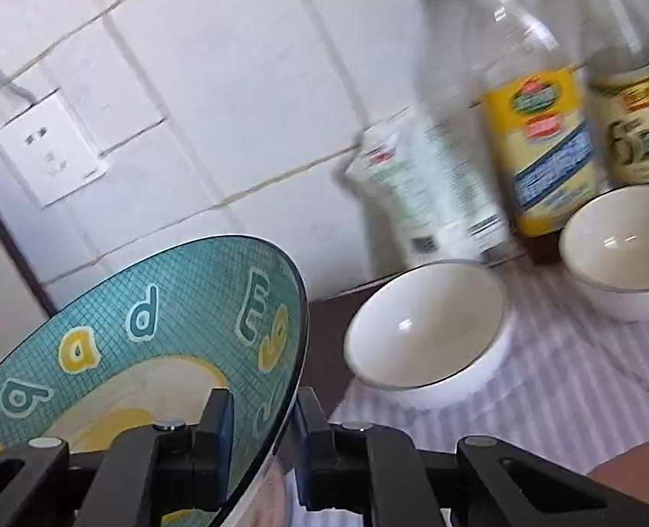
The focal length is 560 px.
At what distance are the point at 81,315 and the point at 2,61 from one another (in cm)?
33.2

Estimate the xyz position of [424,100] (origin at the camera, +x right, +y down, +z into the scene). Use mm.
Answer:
(84, -133, 445)

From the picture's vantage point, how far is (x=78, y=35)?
41.2cm

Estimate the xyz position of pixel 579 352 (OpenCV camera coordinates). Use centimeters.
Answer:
(18.1, 6.1, 36.6)

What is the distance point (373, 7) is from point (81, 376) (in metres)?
0.339

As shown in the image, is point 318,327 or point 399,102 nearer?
point 399,102

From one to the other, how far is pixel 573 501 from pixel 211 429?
0.219ft

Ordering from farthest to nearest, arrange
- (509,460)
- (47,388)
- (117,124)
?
(117,124) > (47,388) > (509,460)

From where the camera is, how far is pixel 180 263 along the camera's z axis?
0.219 m

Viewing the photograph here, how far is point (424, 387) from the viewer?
1.083 ft

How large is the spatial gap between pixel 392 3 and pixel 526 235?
0.690ft

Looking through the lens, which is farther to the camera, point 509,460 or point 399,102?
point 399,102

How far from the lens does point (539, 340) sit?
390mm

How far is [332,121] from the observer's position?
1.509ft

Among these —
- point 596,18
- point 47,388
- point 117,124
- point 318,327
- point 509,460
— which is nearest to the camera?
point 509,460

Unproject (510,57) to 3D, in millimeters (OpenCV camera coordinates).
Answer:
(140, -150, 381)

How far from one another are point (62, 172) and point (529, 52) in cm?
41.4

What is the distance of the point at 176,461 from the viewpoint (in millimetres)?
93

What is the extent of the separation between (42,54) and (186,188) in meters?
0.180

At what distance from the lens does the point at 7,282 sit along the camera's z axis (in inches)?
19.84

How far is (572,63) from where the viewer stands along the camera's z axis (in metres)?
0.404

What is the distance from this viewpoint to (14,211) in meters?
0.508

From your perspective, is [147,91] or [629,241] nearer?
[629,241]
